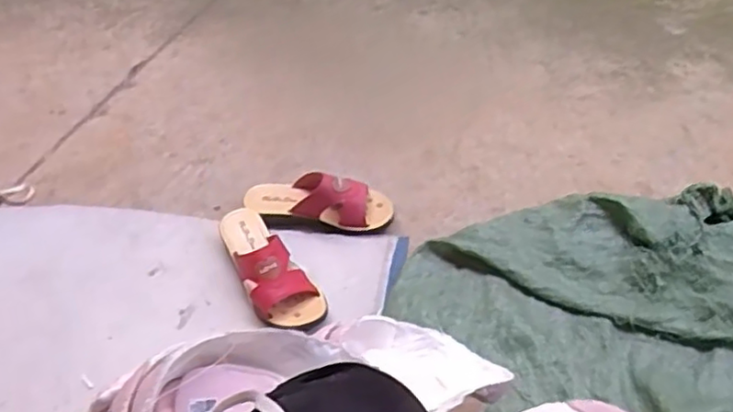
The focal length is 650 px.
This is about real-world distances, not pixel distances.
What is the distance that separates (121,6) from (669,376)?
4.339ft

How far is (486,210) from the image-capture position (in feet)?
3.31

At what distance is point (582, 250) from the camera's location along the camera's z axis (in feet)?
3.06

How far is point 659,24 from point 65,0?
1.32 metres

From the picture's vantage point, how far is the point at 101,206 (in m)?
1.05

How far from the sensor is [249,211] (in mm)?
986

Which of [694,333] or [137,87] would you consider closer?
[694,333]

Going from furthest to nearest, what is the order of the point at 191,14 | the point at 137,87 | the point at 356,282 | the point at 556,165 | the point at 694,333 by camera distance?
the point at 191,14 → the point at 137,87 → the point at 556,165 → the point at 356,282 → the point at 694,333

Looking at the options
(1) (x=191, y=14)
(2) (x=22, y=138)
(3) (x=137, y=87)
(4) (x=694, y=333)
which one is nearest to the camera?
(4) (x=694, y=333)

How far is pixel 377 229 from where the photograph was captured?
0.99 meters

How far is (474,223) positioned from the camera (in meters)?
0.98

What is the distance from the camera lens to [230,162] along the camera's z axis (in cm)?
112.9

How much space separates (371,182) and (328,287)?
0.699 ft

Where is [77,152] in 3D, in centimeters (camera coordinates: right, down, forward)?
(-51.0, -9.5, 114.8)

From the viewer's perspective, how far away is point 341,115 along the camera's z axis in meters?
1.19

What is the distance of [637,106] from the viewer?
118.2cm

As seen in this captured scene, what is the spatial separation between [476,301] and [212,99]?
2.190 feet

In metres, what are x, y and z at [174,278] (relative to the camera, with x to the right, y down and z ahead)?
(-0.281, 0.106, 0.953)

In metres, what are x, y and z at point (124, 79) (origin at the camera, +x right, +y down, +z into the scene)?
(-0.480, -0.251, 1.290)

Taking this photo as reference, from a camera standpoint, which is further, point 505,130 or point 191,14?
point 191,14

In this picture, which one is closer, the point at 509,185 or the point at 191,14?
the point at 509,185

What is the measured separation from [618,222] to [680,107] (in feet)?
1.11

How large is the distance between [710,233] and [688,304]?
13.0 cm
